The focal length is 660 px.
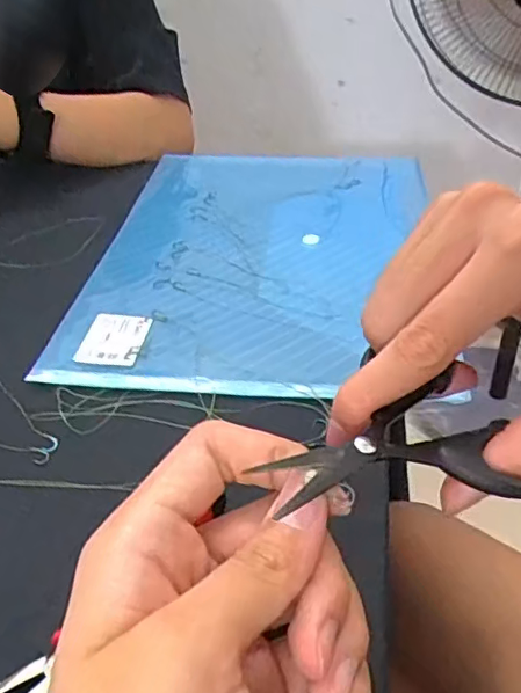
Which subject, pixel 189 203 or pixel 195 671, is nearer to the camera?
pixel 195 671

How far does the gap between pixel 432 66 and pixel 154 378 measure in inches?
52.09

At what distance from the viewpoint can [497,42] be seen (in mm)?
1040

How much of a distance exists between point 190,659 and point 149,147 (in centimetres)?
56.1

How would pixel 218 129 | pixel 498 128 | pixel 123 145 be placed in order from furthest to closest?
pixel 218 129, pixel 498 128, pixel 123 145

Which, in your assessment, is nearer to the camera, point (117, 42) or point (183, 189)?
point (183, 189)

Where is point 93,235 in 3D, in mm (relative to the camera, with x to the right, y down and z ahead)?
(-132, -87, 521)

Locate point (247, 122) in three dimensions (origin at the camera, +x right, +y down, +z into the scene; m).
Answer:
(-0.033, -0.579, 1.703)

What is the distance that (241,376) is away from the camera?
0.356m

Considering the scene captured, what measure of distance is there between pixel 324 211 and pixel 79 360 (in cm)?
23.5

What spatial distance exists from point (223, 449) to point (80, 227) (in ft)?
1.241

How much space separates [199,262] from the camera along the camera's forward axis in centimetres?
46.4

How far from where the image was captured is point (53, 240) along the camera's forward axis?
518 mm

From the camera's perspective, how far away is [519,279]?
0.674 feet

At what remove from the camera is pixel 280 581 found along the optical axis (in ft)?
0.557

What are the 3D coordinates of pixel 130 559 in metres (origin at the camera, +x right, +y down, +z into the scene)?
(-0.033, 0.054, 0.166)

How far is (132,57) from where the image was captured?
694mm

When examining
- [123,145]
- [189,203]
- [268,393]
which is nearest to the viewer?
[268,393]

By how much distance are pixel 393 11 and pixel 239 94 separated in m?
0.430

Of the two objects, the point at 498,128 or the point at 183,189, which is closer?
the point at 183,189

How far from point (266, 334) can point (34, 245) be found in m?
0.228

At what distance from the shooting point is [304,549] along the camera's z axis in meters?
0.177

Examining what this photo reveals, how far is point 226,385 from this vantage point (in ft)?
1.150
